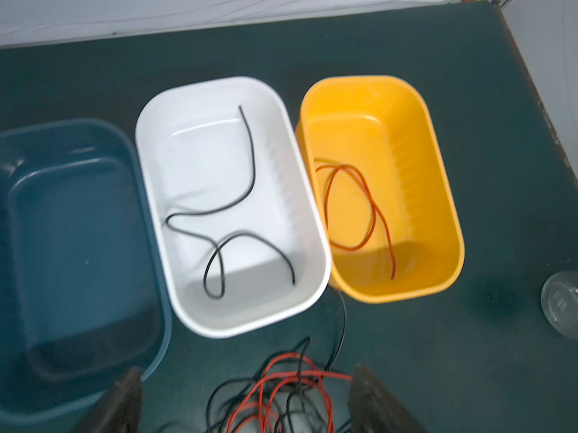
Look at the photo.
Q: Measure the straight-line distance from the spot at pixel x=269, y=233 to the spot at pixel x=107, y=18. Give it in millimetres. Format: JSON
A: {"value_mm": 340}
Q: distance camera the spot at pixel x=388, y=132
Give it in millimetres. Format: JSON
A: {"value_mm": 437}
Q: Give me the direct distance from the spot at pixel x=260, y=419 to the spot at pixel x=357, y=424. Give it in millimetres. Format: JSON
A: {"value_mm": 271}
